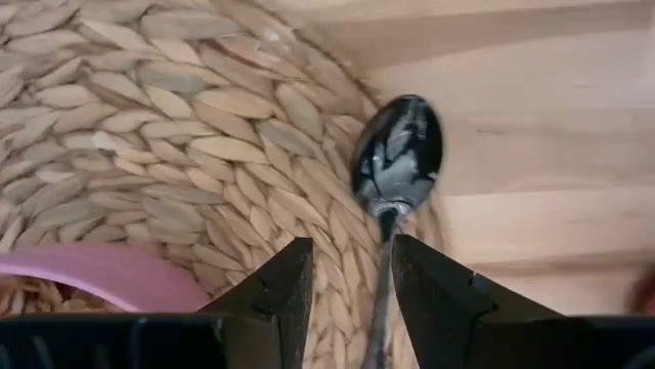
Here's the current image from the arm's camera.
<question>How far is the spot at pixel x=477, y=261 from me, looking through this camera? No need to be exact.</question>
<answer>Somewhere near 19 cm.</answer>
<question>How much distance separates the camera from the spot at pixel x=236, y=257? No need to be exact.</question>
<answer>Around 19 cm.</answer>
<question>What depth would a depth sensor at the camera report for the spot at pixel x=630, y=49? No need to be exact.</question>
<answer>Close to 16 cm.</answer>
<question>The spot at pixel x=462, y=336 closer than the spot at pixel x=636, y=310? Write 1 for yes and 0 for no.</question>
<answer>1</answer>
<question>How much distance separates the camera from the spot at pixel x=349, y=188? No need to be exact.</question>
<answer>Roughly 18 cm.</answer>
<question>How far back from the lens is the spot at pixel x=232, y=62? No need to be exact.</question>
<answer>Roughly 16 cm.</answer>
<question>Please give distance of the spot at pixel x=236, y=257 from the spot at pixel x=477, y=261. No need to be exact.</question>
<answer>About 14 cm, straight-line.</answer>
